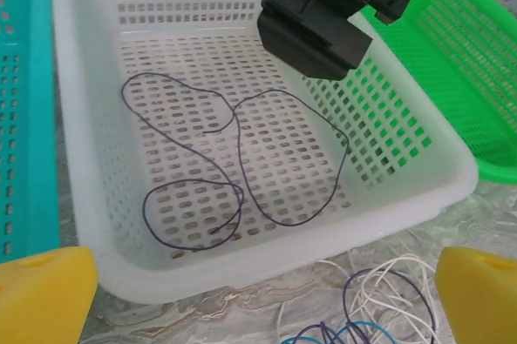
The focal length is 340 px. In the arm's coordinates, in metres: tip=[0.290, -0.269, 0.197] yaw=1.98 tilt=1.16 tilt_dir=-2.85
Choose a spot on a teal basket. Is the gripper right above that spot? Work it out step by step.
Teal basket: at (17, 181)
Going straight down, the gripper lands: below the image
Error right in the image ≈ -0.155 m
Error up in the image ≈ 0.108 m
Image right, in the arm's axes = (cos(yaw), sin(yaw)) = (cos(1.98), sin(1.98)) = (-0.398, 0.917)
Image up, in the arm's axes = (-sin(yaw), cos(yaw)) = (-0.917, -0.398)
Move = error right * image right + error up * image up = -0.155 * (-0.398, 0.917) + 0.108 * (-0.917, -0.398) = (-0.037, -0.185) m
Goal = tip + move = (0.290, -0.269) + (-0.037, -0.185) = (0.253, -0.454) m
Distance to move = sqrt((-0.037)^2 + (-0.185)^2) = 0.189 m
Lined up (within 0.02 m)? 0.189 >= 0.02, so no
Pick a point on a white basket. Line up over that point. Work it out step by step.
White basket: at (156, 0)
Going straight down, the gripper lands: below the image
Error right in the image ≈ -0.092 m
Error up in the image ≈ 0.328 m
Image right, in the arm's axes = (cos(yaw), sin(yaw)) = (cos(1.98), sin(1.98)) = (-0.398, 0.917)
Image up, in the arm's axes = (-sin(yaw), cos(yaw)) = (-0.917, -0.398)
Move = error right * image right + error up * image up = -0.092 * (-0.398, 0.917) + 0.328 * (-0.917, -0.398) = (-0.264, -0.215) m
Goal = tip + move = (0.290, -0.269) + (-0.264, -0.215) = (0.026, -0.484) m
Distance to move = sqrt((-0.264)^2 + (-0.215)^2) = 0.340 m
Lined up to begin with (within 0.02 m)? 0.340 >= 0.02, so no
